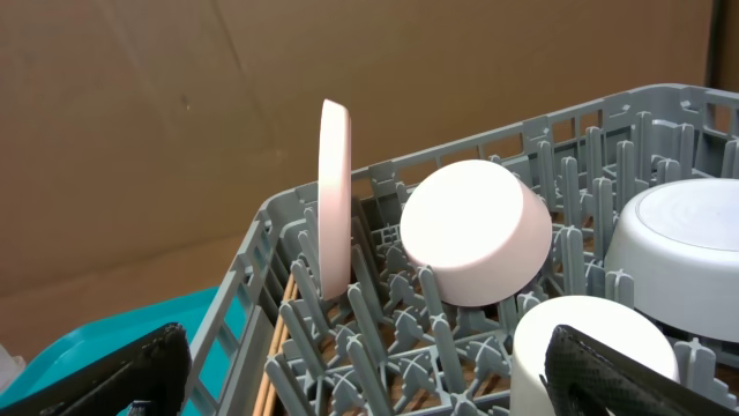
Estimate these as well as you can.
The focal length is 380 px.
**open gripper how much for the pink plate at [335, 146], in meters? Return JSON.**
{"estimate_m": 0.022}

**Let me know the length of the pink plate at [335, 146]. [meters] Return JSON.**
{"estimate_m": 0.154}

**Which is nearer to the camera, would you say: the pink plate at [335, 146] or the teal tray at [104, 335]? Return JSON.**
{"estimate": "pink plate"}

